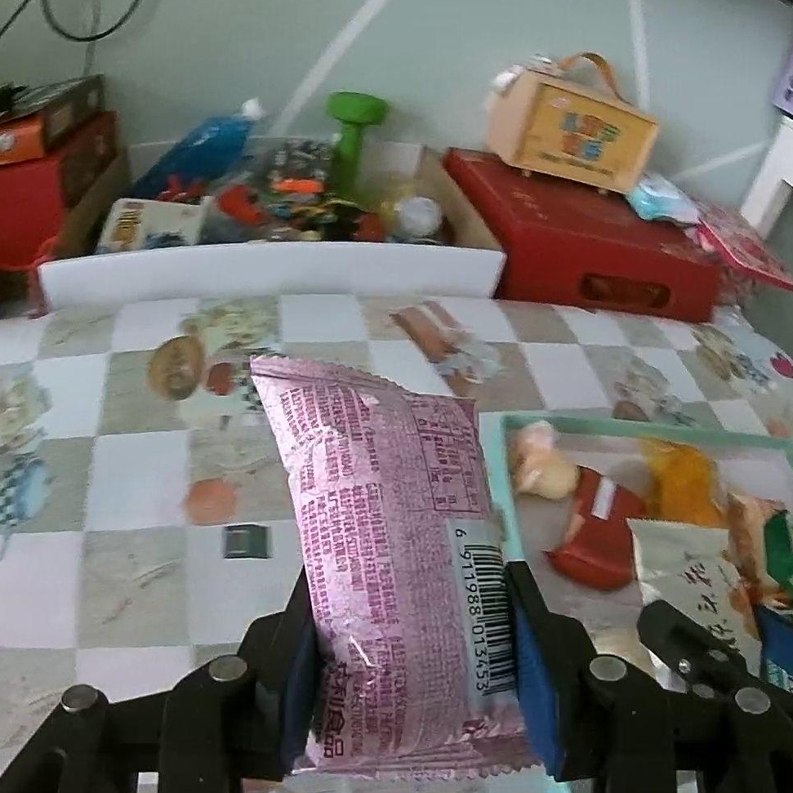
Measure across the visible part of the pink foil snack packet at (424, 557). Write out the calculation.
Real span: about 4.0 cm
Endpoints: (307, 575), (499, 546)
Apparent span = sqrt((499 - 307)^2 + (575 - 546)^2) = 194 px
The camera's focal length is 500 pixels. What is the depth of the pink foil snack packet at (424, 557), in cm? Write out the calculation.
Depth = focal length * real span / apparent span = 500 * 4.0 / 194 = 10.3 cm
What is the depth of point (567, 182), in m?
0.609
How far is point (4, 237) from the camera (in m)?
0.361
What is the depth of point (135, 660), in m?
0.199
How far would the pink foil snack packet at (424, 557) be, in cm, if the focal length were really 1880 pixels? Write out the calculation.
Depth = focal length * real span / apparent span = 1880 * 4.0 / 194 = 38.8 cm
